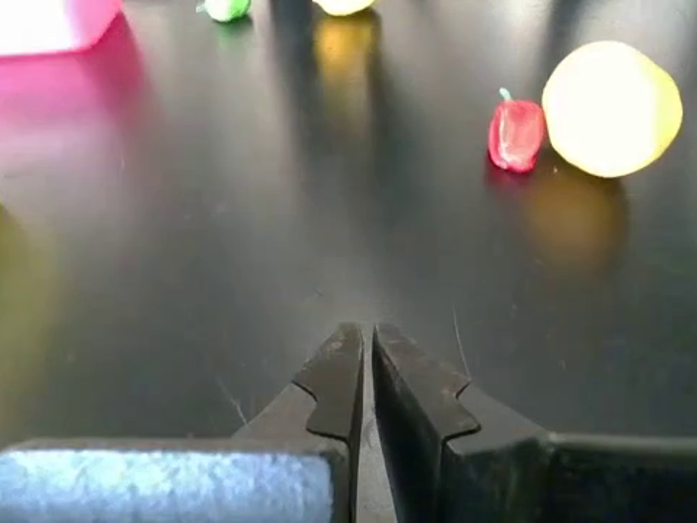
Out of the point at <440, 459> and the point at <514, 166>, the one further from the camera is the point at <514, 166>.
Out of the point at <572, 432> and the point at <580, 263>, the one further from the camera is the point at <580, 263>.
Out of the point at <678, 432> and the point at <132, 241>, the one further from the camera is the point at <132, 241>.
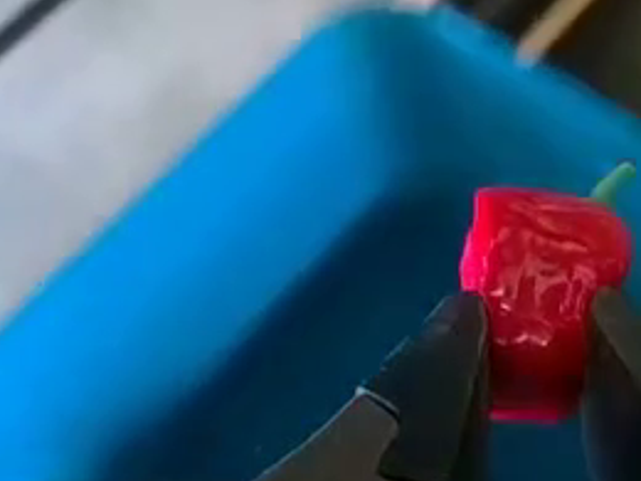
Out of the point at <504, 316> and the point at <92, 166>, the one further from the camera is the point at <92, 166>.
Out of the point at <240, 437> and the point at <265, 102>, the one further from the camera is the point at <240, 437>.
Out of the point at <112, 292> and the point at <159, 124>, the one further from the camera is the point at <159, 124>.
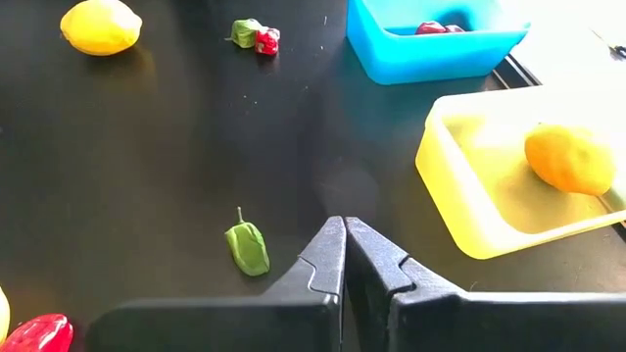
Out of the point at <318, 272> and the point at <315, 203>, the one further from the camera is the point at <315, 203>.
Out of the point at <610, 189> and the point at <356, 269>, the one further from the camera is the point at <610, 189>.
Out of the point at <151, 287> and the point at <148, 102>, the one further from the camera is the point at <148, 102>.
